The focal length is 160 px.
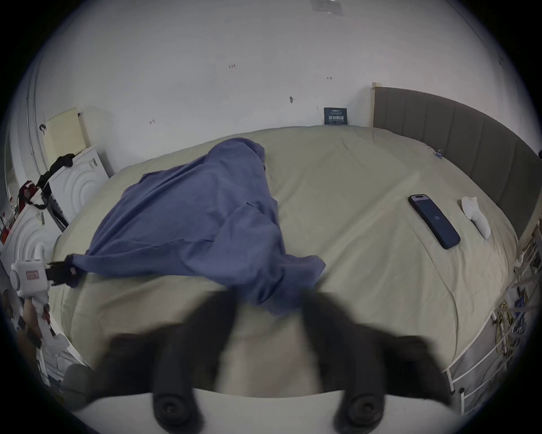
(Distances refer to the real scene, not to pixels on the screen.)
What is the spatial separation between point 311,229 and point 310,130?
2.407 feet

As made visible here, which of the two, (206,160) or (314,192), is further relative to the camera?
(206,160)

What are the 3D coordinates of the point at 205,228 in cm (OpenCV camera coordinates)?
(-9.6, 1.6, 22.1)

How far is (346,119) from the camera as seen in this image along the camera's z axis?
0.93m

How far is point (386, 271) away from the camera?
174 millimetres

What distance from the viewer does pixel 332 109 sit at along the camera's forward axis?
2.918ft

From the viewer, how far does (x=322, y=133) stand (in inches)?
27.28

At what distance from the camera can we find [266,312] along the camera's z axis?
14.4cm

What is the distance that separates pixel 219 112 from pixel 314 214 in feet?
3.23

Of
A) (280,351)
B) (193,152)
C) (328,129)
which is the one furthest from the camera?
(328,129)

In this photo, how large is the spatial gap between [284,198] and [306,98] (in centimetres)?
93.2

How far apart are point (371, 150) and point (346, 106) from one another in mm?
692

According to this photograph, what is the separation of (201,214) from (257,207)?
0.09m

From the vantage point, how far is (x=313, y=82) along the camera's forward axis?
77.1 cm

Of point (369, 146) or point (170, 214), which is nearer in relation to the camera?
point (170, 214)

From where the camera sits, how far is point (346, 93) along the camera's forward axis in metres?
0.81

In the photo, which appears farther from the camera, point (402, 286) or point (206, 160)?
point (206, 160)

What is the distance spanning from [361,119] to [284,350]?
1350 mm

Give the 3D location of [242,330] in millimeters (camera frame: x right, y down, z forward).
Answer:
(-32, 124, 147)

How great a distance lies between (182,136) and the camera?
0.92 meters

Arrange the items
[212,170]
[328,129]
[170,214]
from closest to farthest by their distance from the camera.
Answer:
1. [170,214]
2. [212,170]
3. [328,129]

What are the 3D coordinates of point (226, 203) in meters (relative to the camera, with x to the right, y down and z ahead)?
(-0.072, -0.022, 0.249)

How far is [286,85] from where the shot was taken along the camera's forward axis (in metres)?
0.79
